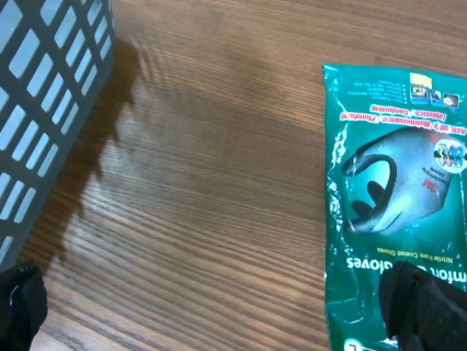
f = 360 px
Operator: Sideways direction to move the gripper away from the teal packet?
Robot: left
Operator: gripper goes 10 centimeters forward, fingertips short of the teal packet? Answer yes or no.
Robot: yes
